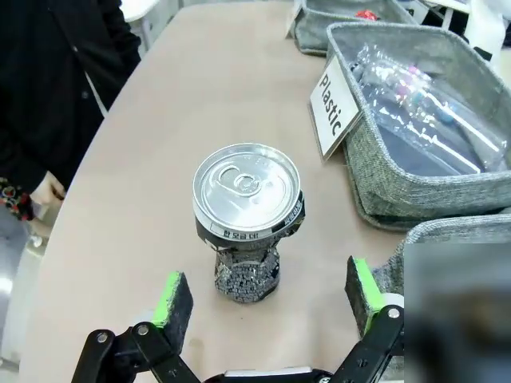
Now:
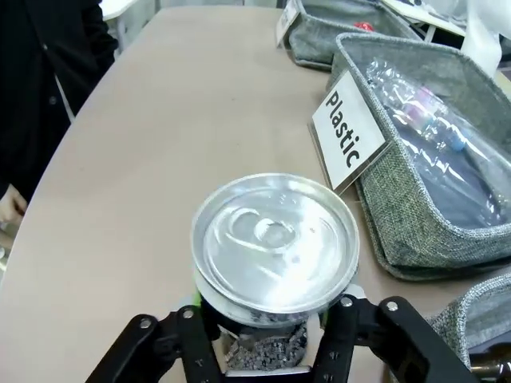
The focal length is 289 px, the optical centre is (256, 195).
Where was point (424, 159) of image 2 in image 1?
[412, 130]
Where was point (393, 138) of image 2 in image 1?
[361, 107]
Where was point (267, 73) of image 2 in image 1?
[275, 62]
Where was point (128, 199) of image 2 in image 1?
[156, 168]
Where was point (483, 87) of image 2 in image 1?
[470, 62]
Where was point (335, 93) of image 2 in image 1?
[326, 76]
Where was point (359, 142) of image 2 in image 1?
[341, 114]
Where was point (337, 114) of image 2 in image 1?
[327, 93]
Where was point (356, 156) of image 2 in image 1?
[339, 126]
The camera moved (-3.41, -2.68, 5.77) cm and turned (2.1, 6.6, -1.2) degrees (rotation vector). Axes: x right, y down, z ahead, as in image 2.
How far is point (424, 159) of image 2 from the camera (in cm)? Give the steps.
Match in image 1: (412, 130)
Lens distortion: too large to triangulate
Depth ≈ 30.8 cm
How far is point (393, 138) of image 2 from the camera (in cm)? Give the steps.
Match in image 1: (361, 107)
Lens distortion: too large to triangulate
Depth ≈ 20.3 cm
